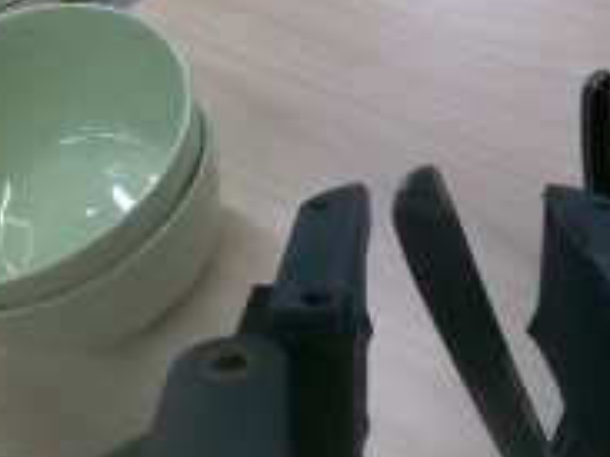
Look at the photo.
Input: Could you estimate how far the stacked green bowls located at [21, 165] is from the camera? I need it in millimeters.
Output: 309
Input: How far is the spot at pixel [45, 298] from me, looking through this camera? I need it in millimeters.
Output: 226
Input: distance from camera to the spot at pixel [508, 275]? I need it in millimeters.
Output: 272
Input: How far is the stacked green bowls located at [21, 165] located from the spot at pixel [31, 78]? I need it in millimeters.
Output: 37
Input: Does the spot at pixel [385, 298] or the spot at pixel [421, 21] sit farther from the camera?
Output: spot at pixel [421, 21]
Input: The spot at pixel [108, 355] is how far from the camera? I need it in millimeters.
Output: 291
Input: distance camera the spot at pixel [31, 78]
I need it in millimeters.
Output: 295
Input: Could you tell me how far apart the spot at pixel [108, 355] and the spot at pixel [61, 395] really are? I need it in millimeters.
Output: 21
